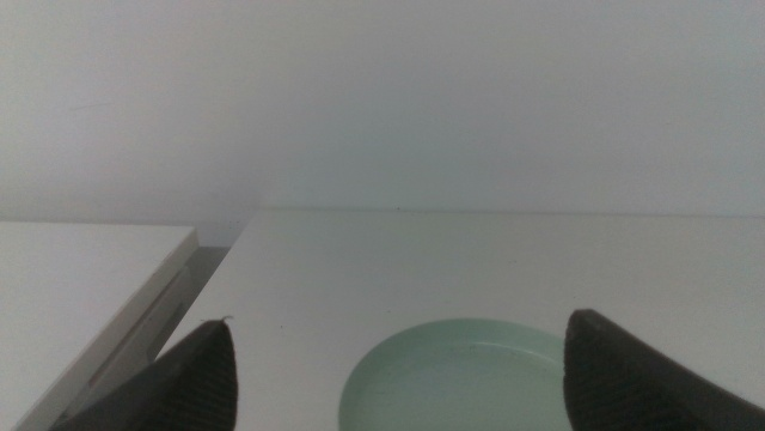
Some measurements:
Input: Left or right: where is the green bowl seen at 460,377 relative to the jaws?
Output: right
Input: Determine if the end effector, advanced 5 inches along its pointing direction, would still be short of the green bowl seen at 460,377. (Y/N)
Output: Y
